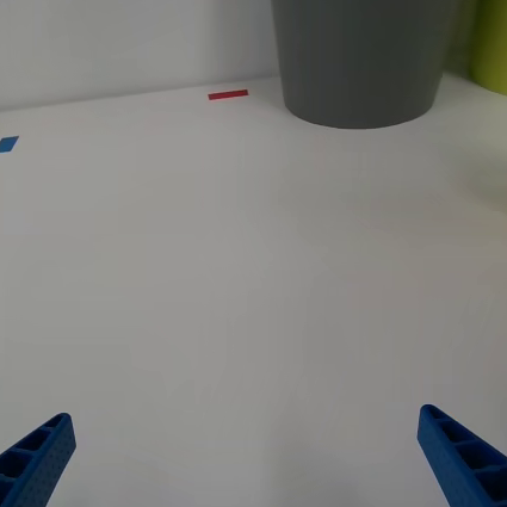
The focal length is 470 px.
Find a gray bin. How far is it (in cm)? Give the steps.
Location: (358, 16)
Edges: (274, 16), (455, 16)
Apparent size = 455 - 274 = 181 px
Physical size ~ 15.6 cm
Distance from the camera = focal length * physical size / apparent size = 470 * 15.6 / 181 = 40.5 cm
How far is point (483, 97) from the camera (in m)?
0.472
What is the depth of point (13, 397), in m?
0.234
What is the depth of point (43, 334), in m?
0.268
